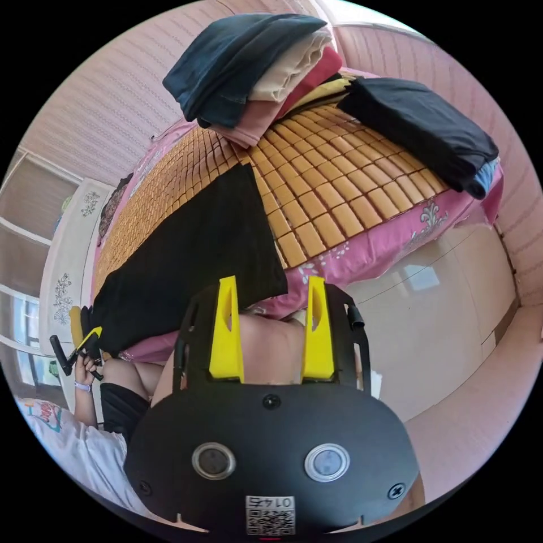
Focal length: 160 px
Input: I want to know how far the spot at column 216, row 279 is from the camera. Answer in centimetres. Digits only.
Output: 25.3
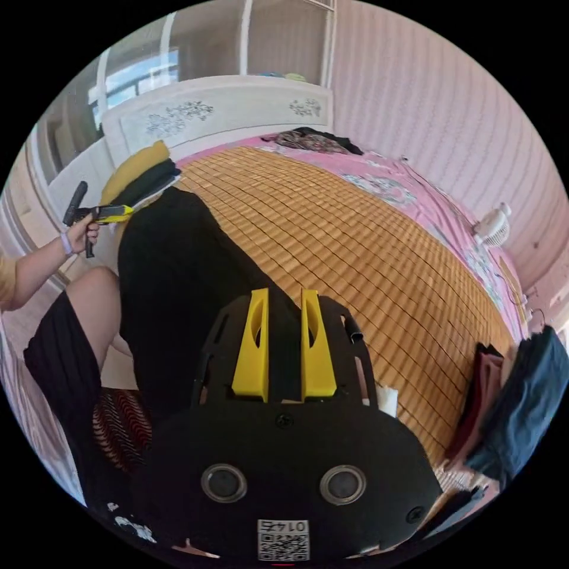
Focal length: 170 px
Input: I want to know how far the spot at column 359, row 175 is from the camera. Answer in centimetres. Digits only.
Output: 72.5
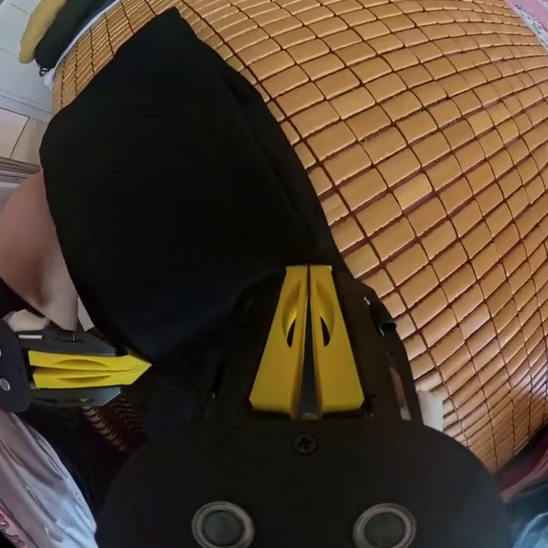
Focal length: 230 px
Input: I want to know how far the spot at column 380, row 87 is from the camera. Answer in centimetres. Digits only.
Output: 15.9
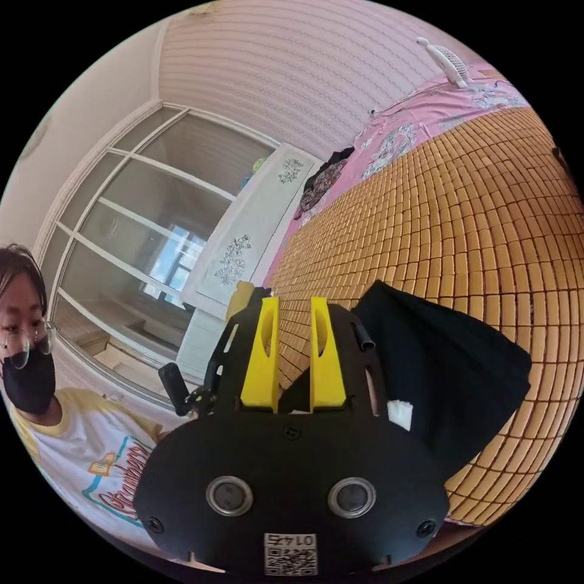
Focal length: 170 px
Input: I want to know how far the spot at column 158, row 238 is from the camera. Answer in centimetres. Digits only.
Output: 134.0
